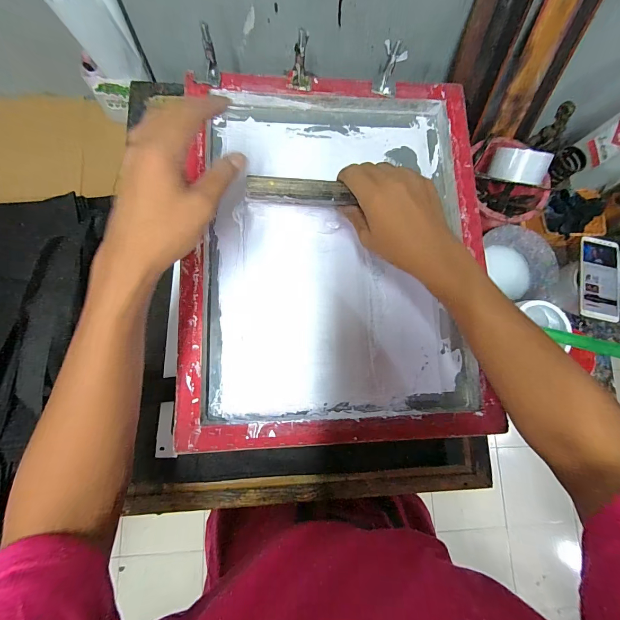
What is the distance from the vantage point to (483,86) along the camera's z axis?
53.7 centimetres

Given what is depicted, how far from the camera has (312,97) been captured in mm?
457

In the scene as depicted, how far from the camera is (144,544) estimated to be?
1.20m

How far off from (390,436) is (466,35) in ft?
2.00

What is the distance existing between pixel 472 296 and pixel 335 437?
0.730ft

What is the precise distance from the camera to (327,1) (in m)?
0.48

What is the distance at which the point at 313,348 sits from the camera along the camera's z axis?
0.43 m

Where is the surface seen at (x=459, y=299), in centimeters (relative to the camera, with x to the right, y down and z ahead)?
(14.0, -1.0, 29.7)

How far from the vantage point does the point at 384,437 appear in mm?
383

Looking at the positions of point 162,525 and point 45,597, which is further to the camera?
point 162,525

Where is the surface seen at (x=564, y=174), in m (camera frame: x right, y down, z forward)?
(0.513, -0.274, 0.638)

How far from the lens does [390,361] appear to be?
434 mm

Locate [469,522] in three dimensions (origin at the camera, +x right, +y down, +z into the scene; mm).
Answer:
(698, 930, 1386)

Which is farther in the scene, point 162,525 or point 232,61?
point 162,525

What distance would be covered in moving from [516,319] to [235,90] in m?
0.46

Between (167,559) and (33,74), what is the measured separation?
1644 millimetres

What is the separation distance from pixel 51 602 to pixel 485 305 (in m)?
0.38

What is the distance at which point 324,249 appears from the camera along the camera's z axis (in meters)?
0.45

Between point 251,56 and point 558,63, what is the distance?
1.677 ft

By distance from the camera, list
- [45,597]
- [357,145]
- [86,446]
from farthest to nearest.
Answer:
[357,145] > [86,446] > [45,597]

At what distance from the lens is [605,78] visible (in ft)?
2.04

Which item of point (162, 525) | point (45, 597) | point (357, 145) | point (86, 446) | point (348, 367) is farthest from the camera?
point (162, 525)

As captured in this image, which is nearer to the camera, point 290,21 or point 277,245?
point 277,245
